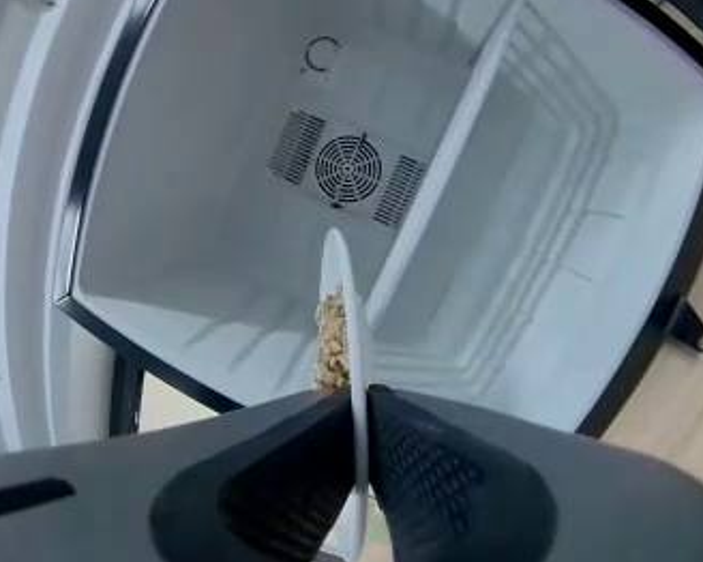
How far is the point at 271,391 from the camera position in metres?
0.256

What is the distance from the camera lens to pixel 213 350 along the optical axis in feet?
0.869

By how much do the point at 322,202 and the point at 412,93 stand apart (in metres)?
0.176

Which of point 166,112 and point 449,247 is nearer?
point 166,112

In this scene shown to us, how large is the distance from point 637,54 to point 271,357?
0.393 m

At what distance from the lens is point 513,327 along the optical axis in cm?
34.8

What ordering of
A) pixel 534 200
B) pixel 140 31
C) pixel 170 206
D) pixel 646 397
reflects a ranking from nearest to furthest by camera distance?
pixel 140 31
pixel 646 397
pixel 170 206
pixel 534 200

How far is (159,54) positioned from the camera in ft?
0.616

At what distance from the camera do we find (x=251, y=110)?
352 mm

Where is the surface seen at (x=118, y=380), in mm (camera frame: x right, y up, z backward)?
(-1081, -494, -1344)

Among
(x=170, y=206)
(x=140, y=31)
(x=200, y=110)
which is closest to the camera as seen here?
(x=140, y=31)

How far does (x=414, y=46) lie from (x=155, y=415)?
1.744 metres

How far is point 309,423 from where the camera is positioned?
0.086 metres

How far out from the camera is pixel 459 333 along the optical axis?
41.9cm

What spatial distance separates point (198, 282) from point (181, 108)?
18.2 cm

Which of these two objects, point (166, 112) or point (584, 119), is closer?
point (166, 112)

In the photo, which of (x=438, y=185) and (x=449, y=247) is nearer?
(x=438, y=185)

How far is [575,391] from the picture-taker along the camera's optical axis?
0.737 feet

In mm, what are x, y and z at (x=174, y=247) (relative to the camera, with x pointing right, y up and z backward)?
(-198, 33, -338)

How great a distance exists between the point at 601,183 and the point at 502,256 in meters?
0.150

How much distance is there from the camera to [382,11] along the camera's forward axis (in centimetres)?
26.9

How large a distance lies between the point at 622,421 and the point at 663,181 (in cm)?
20.0

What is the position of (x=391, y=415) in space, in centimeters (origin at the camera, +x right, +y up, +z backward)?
(1.2, -4.0, -9.5)
